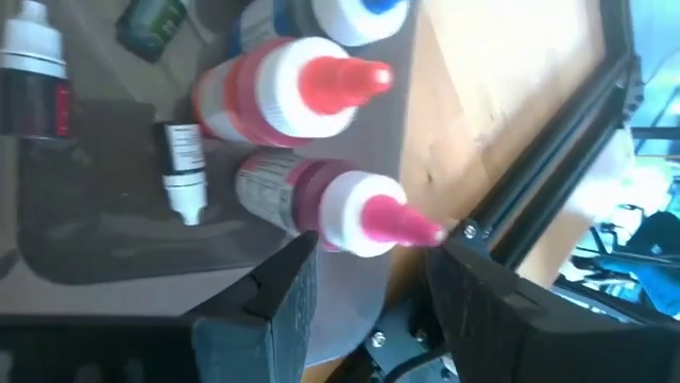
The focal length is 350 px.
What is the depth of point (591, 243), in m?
2.400
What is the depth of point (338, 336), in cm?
23.4
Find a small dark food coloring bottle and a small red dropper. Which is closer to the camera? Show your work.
Small dark food coloring bottle: pixel (177, 143), depth ≈ 14.9 cm
Small red dropper: pixel (341, 81), depth ≈ 9.6 cm
Comparison: 9.6 < 14.9
Closer to the camera: small red dropper
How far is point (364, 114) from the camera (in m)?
0.226
